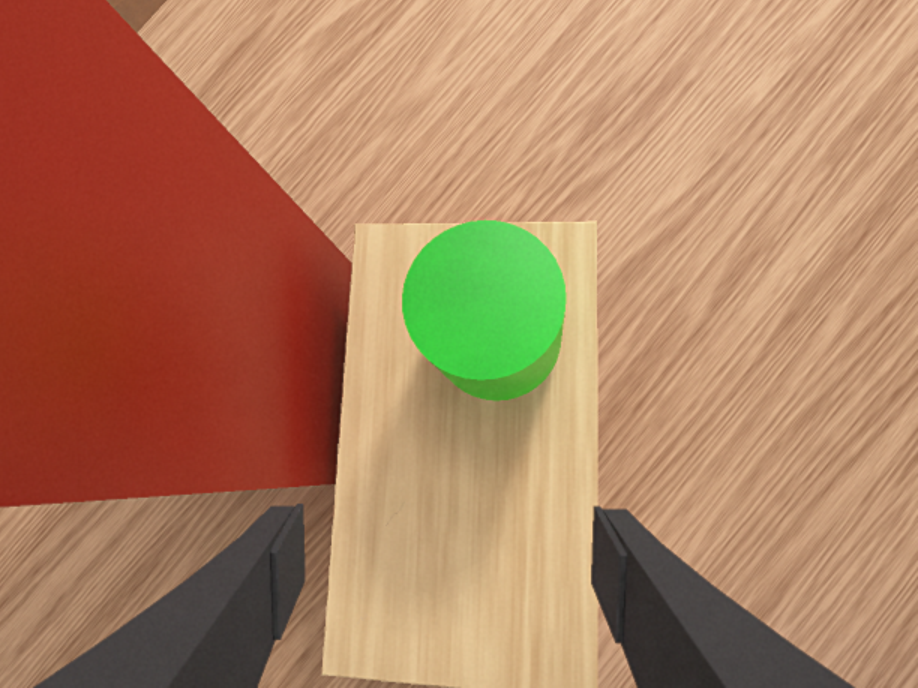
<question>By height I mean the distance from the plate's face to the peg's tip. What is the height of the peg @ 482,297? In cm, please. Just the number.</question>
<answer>5.1</answer>
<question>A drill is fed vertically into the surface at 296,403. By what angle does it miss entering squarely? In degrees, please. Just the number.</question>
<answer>90</answer>
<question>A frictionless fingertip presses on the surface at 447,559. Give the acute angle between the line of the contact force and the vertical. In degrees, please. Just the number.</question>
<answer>0</answer>
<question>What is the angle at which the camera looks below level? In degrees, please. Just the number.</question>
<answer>77</answer>
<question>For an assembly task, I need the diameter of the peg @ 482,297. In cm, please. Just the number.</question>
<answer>4.1</answer>
